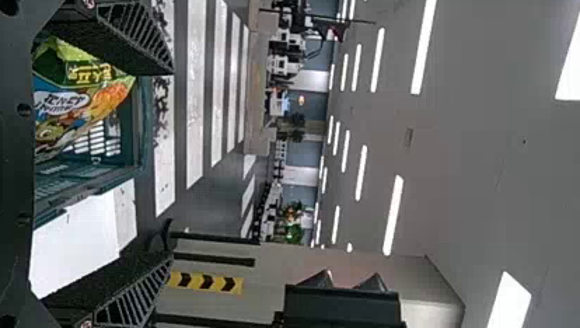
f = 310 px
pixel (238, 213) z distance from camera ... 6.78 metres.
pixel (373, 229)-pixel (0, 187) closer to camera ... Pixel (0, 187).
pixel (334, 192) depth from viewpoint ... 10.14 metres.
deeper object, pixel (188, 194) vs pixel (44, 80) ... Pixel (188, 194).
